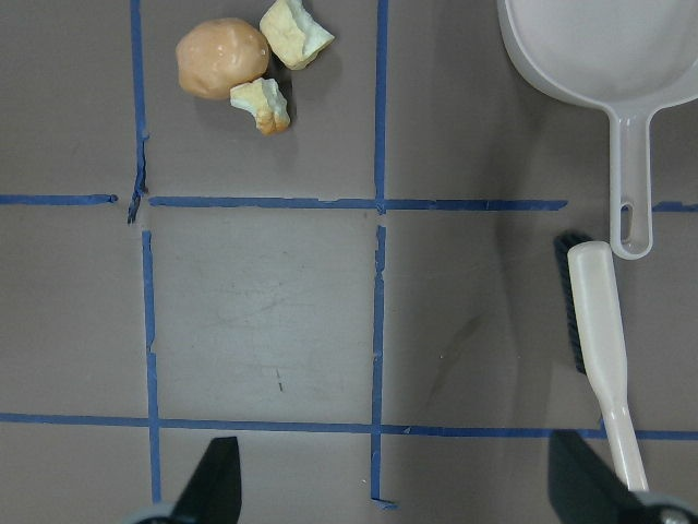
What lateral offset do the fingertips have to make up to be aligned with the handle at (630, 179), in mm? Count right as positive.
219
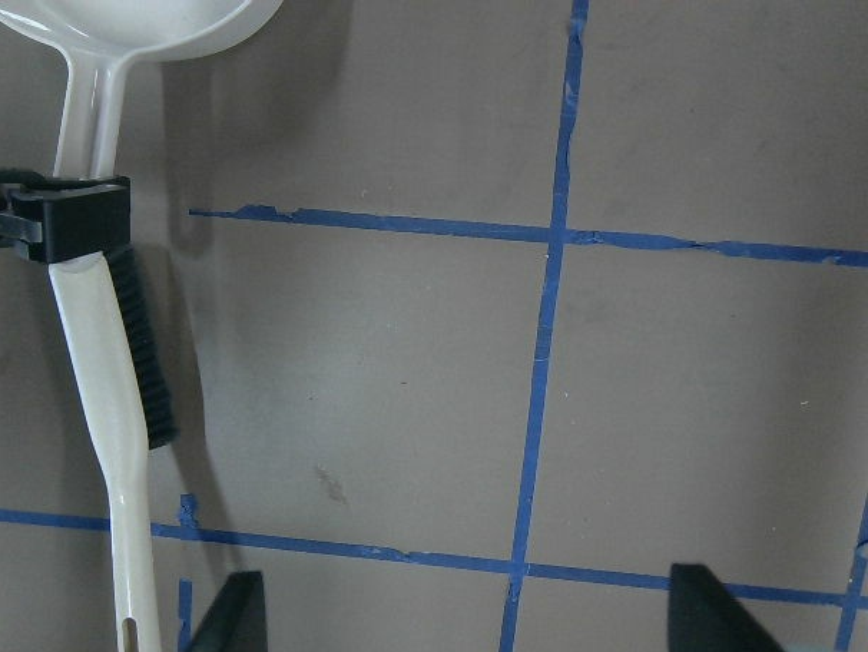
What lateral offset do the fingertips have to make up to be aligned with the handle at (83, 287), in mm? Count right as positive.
-215
